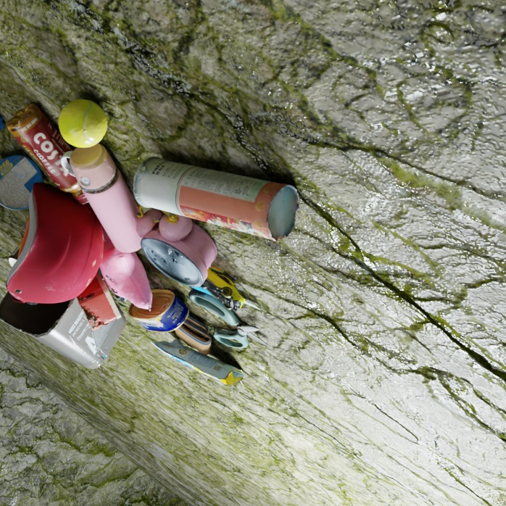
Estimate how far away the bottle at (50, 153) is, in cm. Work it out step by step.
Opposite edges: (14, 114), (86, 200)
Physical span across the line of sight ≈ 17.8 cm
Span in pixels = √((86 − 14)² + (200 − 114)²) = 112 px
Focal length ≈ 670 px
Distance from the camera = focal length × physical span / span in pixels = 670 × 17.8 / 112 = 106.5 cm
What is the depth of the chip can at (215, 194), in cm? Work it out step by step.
Opposite edges: (134, 175), (296, 216)
Physical span across the line of sight ≈ 21.1 cm
Span in pixels = √((296 − 134)² + (216 − 175)²) = 167 px
Distance from the camera = focal length × physical span / span in pixels = 670 × 21.1 / 167 = 84.7 cm
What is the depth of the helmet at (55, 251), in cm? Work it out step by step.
Opposite edges: (56, 187), (23, 302)
Physical span across the line of sight ≈ 20.8 cm
Span in pixels = √((56 − 23)² + (302 − 187)²) = 120 px
Distance from the camera = focal length × physical span / span in pixels = 670 × 20.8 / 120 = 116.1 cm
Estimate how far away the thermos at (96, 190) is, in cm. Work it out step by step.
Opposite edges: (75, 148), (139, 249)
Physical span across the line of sight ≈ 18.7 cm
Span in pixels = √((139 − 75)² + (249 − 148)²) = 120 px
Distance from the camera = focal length × physical span / span in pixels = 670 × 18.7 / 120 = 104.4 cm
